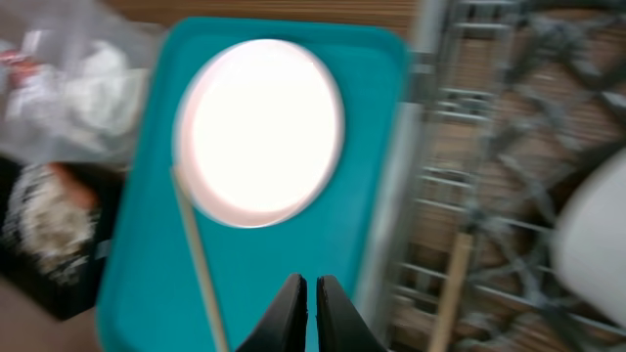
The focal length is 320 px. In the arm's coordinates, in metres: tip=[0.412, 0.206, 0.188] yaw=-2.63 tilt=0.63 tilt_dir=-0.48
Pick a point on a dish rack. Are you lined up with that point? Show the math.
Dish rack: at (520, 72)
Going straight down, the gripper lands at: (370, 249)
Error right in the picture ≈ 0.098 m
Error up in the picture ≈ 0.123 m
Picture right, in the arm's axes = (cos(yaw), sin(yaw)) = (cos(-2.63), sin(-2.63)) = (-0.872, -0.490)
Picture up, in the arm's axes = (-sin(yaw), cos(yaw)) = (0.490, -0.872)
Move = error right · picture right + error up · picture up = 0.098 · (-0.872, -0.490) + 0.123 · (0.490, -0.872) = (-0.025, -0.155) m
New position = tip + move = (0.412, 0.206) + (-0.025, -0.155) = (0.387, 0.051) m
Distance to move = √((-0.025)² + (-0.155)²) = 0.157 m
Lined up (within 0.02 m)? 0.157 ≥ 0.02, so no
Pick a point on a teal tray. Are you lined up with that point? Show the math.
Teal tray: at (151, 312)
Going straight down, the gripper lands at: (370, 249)
Error right in the picture ≈ -0.280 m
Error up in the picture ≈ -0.104 m
Picture right, in the arm's axes = (cos(yaw), sin(yaw)) = (cos(-2.63), sin(-2.63)) = (-0.872, -0.490)
Picture up, in the arm's axes = (-sin(yaw), cos(yaw)) = (0.490, -0.872)
Move = error right · picture right + error up · picture up = -0.280 · (-0.872, -0.490) + (-0.104) · (0.490, -0.872) = (0.193, 0.228) m
New position = tip + move = (0.412, 0.206) + (0.193, 0.228) = (0.605, 0.434) m
Distance to move = √(0.193² + 0.228²) = 0.299 m
Lined up (within 0.02 m)? 0.299 ≥ 0.02, so no
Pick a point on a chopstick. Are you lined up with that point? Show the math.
Chopstick: at (183, 197)
Going straight down, the gripper lands at: (370, 249)
Error right in the picture ≈ -0.234 m
Error up in the picture ≈ 0.031 m
Picture right, in the arm's axes = (cos(yaw), sin(yaw)) = (cos(-2.63), sin(-2.63)) = (-0.872, -0.490)
Picture up, in the arm's axes = (-sin(yaw), cos(yaw)) = (0.490, -0.872)
Move = error right · picture right + error up · picture up = -0.234 · (-0.872, -0.490) + 0.031 · (0.490, -0.872) = (0.219, 0.088) m
New position = tip + move = (0.412, 0.206) + (0.219, 0.088) = (0.631, 0.294) m
Distance to move = √(0.219² + 0.088²) = 0.236 m
Lined up (within 0.02 m)? 0.236 ≥ 0.02, so no
